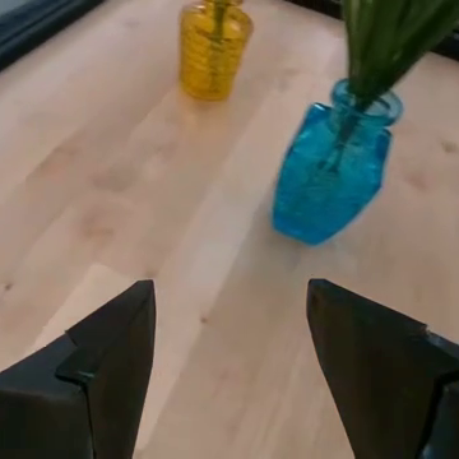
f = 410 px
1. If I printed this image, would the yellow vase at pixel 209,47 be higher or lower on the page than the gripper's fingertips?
higher
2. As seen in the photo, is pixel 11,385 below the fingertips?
yes
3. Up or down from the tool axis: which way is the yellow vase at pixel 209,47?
up
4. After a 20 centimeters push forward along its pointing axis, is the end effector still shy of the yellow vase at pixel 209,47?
yes
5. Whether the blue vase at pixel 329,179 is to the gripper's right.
yes
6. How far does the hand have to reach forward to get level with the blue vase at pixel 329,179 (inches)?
7.6
